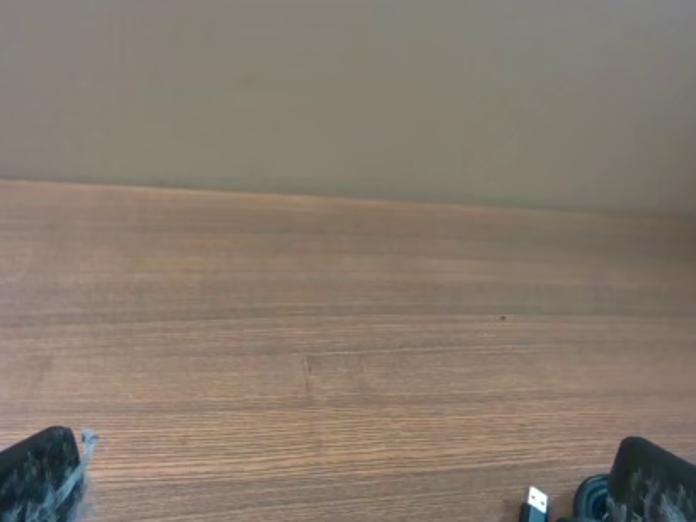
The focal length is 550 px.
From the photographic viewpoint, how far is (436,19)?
569mm

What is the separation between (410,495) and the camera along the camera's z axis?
0.974ft

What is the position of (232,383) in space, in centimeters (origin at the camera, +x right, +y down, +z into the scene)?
(-7.4, 7.9, 35.4)

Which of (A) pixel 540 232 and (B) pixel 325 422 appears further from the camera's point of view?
(A) pixel 540 232

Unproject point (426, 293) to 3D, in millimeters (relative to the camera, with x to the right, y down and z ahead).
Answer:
(68, 28, 481)

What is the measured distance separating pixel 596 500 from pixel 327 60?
463mm

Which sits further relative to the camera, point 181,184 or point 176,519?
point 181,184

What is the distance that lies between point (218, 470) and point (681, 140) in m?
0.689

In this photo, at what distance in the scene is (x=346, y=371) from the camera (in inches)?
14.92

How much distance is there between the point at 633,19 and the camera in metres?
0.605

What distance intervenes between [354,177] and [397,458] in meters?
0.387

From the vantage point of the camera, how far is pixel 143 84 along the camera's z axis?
1.807 ft

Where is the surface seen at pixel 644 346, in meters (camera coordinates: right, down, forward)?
(0.248, 0.071, 0.456)

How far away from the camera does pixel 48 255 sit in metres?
0.450

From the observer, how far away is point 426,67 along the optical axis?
0.593 metres

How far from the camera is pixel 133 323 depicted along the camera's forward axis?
0.392 meters

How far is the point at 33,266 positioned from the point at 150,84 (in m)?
0.221

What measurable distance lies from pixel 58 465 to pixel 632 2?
69.5 centimetres

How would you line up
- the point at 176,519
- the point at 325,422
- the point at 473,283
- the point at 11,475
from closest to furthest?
the point at 11,475, the point at 176,519, the point at 325,422, the point at 473,283

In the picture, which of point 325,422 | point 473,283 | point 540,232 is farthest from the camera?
point 540,232

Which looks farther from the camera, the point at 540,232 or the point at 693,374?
the point at 540,232

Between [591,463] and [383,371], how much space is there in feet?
0.466

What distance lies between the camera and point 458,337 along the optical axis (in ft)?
1.415
